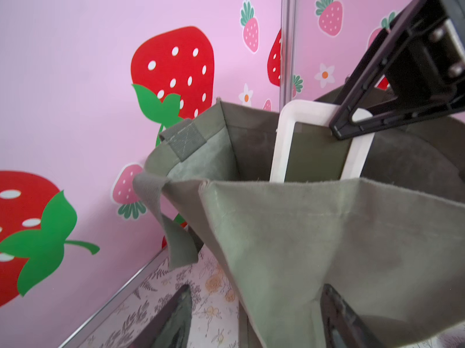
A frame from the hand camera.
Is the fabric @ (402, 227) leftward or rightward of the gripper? Right, that's it.
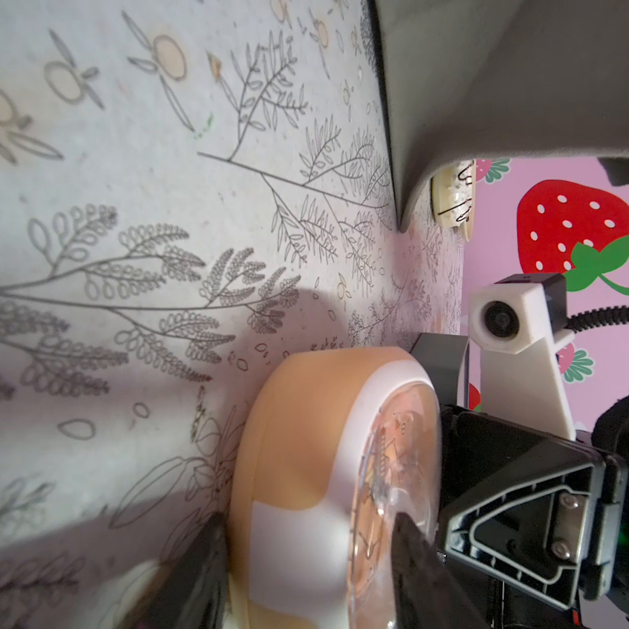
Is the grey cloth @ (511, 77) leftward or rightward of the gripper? Right, that's it.
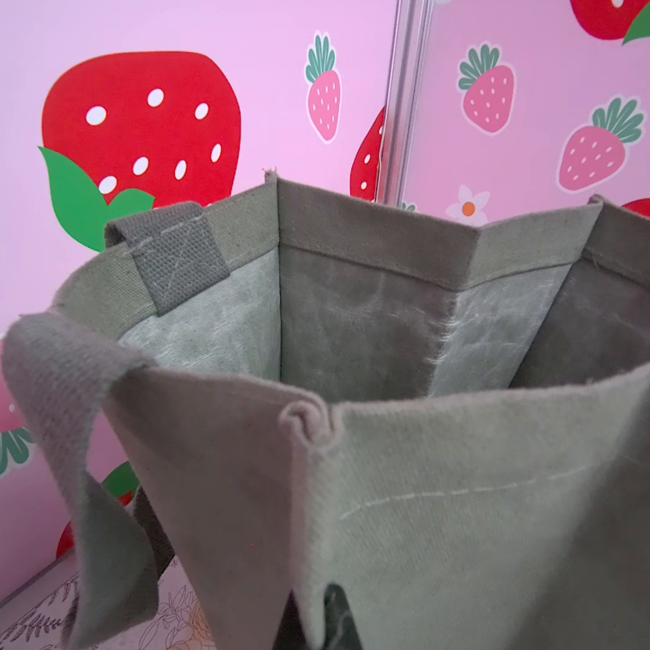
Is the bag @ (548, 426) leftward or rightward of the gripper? Right, that's it.
